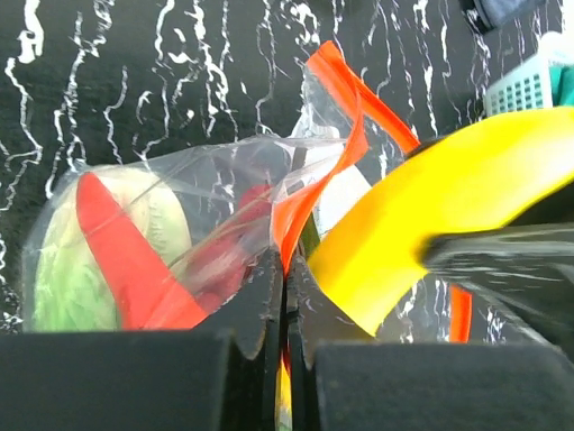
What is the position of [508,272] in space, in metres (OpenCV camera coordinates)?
(0.060, 0.015, 0.118)

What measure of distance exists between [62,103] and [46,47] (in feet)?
0.136

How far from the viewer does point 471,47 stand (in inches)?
23.53

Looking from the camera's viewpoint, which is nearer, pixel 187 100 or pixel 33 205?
pixel 33 205

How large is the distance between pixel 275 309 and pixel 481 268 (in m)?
0.060

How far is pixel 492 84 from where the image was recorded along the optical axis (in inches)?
24.29

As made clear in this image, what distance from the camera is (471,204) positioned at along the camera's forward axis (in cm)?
11.4

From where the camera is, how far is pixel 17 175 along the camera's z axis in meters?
0.296

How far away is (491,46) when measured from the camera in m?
0.625

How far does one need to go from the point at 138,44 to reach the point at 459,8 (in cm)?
45.8

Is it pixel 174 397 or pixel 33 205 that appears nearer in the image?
pixel 174 397

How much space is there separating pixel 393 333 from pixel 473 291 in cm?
36.4

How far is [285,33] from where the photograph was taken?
426 mm

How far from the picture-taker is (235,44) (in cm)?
39.5

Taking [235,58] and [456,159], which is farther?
[235,58]

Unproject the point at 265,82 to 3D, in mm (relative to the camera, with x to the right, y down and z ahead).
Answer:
(-20, -125, 410)

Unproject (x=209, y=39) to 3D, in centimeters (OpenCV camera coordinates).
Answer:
(-6.8, -15.5, 38.2)

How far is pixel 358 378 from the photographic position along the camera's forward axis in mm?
32

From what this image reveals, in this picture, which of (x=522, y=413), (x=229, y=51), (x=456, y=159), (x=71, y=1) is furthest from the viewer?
(x=229, y=51)

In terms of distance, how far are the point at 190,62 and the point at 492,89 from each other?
42.0 cm

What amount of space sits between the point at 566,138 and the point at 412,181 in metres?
0.040

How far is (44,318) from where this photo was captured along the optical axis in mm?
283

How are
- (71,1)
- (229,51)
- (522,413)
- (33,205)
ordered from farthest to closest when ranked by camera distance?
(229,51) → (71,1) → (33,205) → (522,413)
